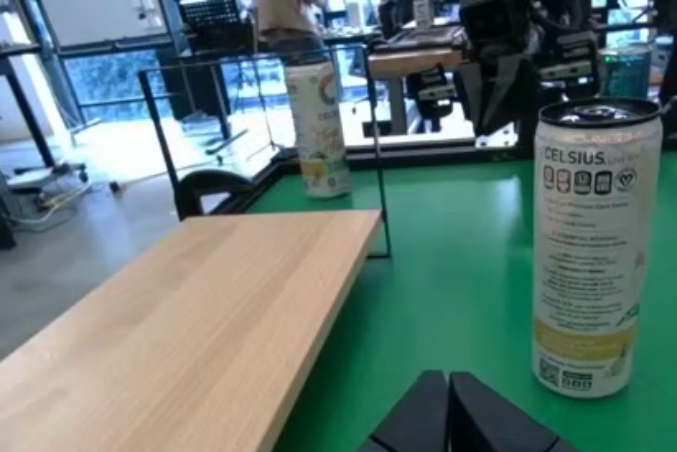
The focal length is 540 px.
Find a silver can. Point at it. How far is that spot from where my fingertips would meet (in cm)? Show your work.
Where the fingertips would meet: at (444, 395), depth: about 11.0 cm
Silver can: at (597, 132), depth: about 23.7 cm
Ahead = object depth - fingertip depth = 23.7 - 11.0 = 12.7 cm
Right of the fingertips: about 8.0 cm
Down from the fingertips: about -9.5 cm
Straight-line distance = sqrt(ahead^2 + right^2 + down^2) = sqrt(12.7^2 + 8.0^2 + (-9.5)^2) = 17.8 cm
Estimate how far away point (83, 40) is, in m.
4.108
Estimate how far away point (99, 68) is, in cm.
435.4
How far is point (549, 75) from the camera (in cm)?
49.4
